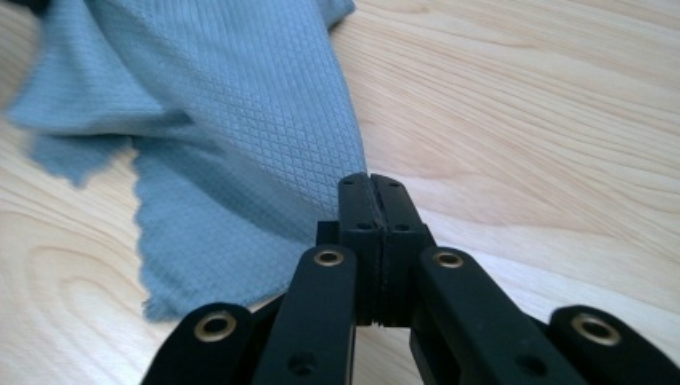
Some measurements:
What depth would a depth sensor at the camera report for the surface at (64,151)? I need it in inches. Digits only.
6.3
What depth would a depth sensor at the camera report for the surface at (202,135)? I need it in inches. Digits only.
5.7
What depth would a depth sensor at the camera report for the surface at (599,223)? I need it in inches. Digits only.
5.5
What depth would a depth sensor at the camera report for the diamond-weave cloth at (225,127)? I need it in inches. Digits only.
4.6
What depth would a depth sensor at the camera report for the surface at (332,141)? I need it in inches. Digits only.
4.4
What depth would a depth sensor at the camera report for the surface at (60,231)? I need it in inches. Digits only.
5.5
